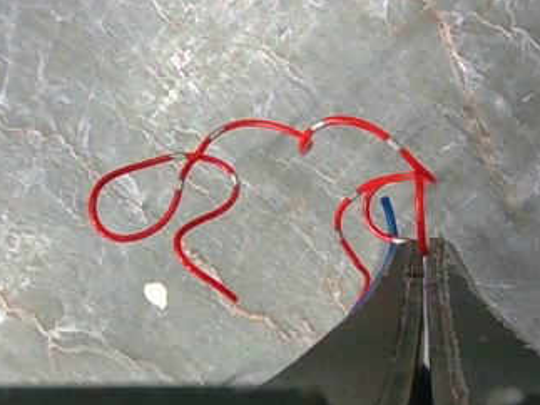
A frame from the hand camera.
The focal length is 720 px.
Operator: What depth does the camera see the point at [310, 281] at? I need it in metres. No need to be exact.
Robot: 0.19
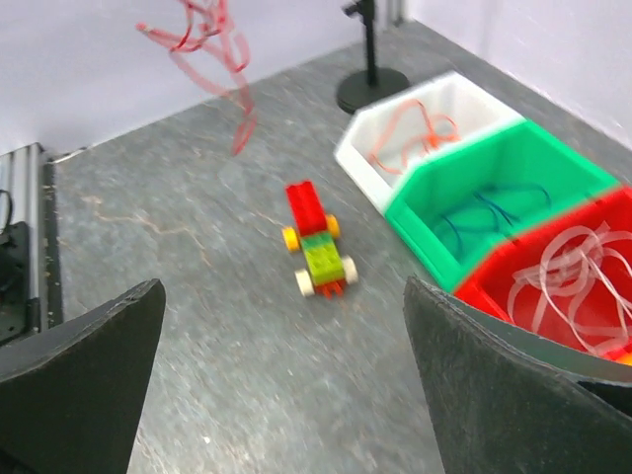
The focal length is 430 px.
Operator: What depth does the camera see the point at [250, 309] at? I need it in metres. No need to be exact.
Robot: 0.46
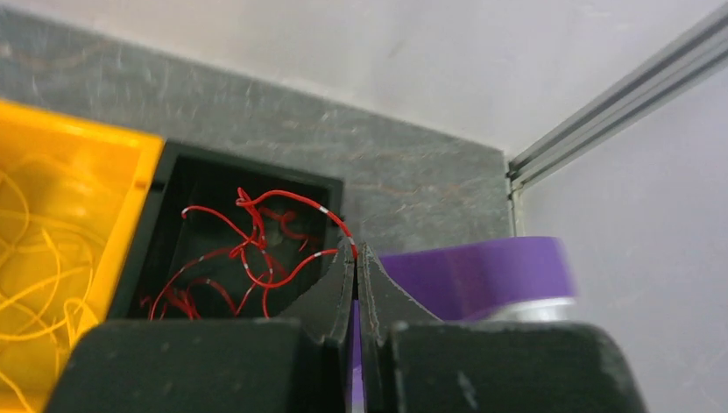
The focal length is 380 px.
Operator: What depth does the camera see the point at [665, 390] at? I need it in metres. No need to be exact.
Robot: 0.28
